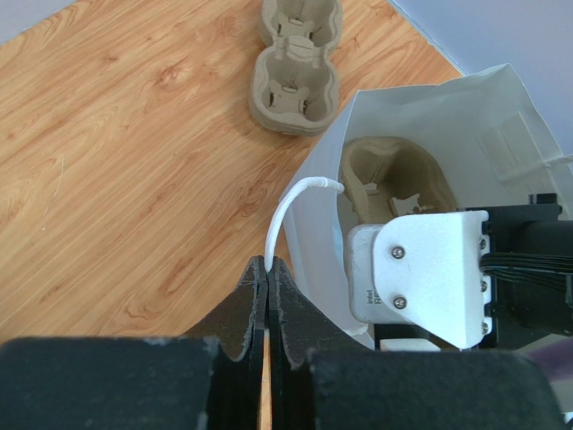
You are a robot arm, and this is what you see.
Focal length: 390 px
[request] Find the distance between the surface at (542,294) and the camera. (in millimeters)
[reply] 178mm.
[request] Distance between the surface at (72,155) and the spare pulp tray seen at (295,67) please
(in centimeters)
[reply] 28.5cm.
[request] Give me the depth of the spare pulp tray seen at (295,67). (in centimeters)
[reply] 48.3cm.
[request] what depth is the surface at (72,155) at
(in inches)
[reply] 17.0in.
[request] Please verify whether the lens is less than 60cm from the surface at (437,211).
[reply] Yes.
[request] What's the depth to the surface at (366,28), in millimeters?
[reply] 599mm.
